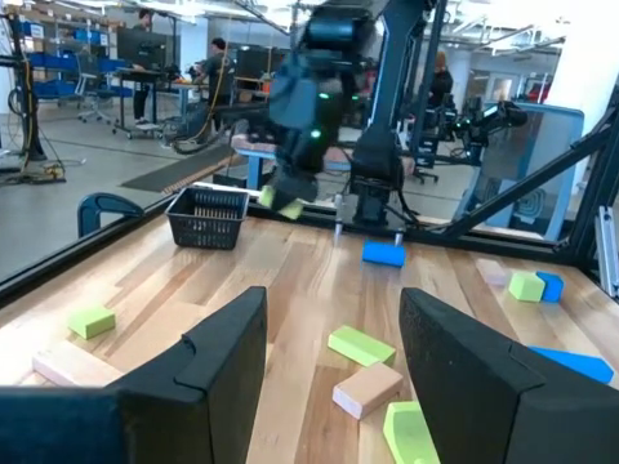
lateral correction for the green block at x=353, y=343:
Right
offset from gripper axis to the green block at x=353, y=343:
Right 3.9 centimeters, down 18.9 centimeters
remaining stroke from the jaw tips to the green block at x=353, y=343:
26.1 centimeters
